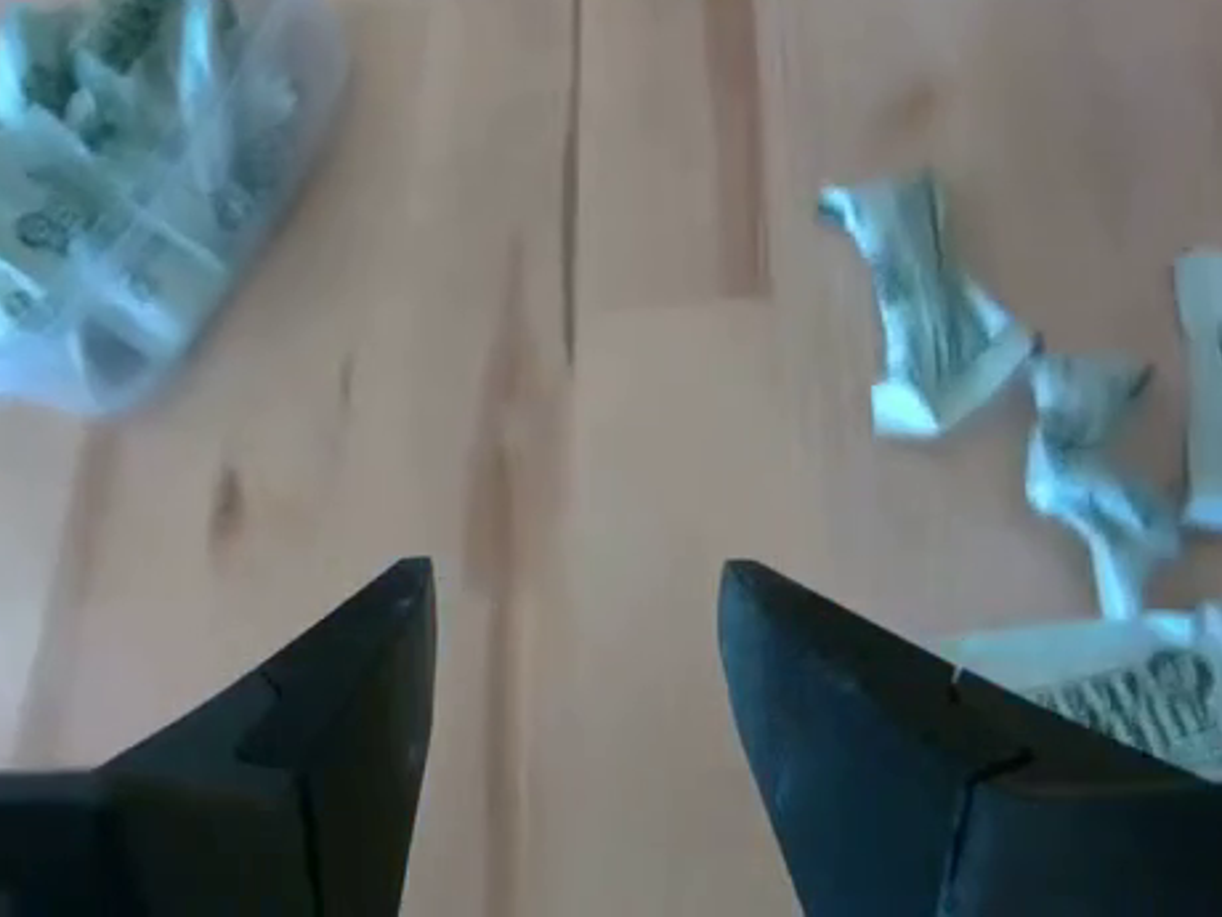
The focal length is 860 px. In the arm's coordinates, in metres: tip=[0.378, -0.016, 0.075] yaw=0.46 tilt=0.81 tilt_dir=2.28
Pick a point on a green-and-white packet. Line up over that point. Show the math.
Green-and-white packet: pixel (1170, 679)
Where the gripper would land: (638, 680)
Offset right in the image ≈ 0.088 m
Offset up in the image ≈ -0.005 m
Image right, in the arm's axes = (cos(yaw), sin(yaw)) = (cos(0.46), sin(0.46)) = (0.896, 0.444)
Image up, in the arm's axes = (-sin(yaw), cos(yaw)) = (-0.444, 0.896)
Move = offset right × image right + offset up × image up = 0.088 × (0.896, 0.444) + (-0.005) × (-0.444, 0.896) = (0.081, 0.035) m
New position = tip + move = (0.378, -0.016) + (0.081, 0.035) = (0.459, 0.019) m
Length of the move = √(0.081² + 0.035²) = 0.088 m
Lined up to begin with (within 0.02 m)? 0.088 ≥ 0.02, so no
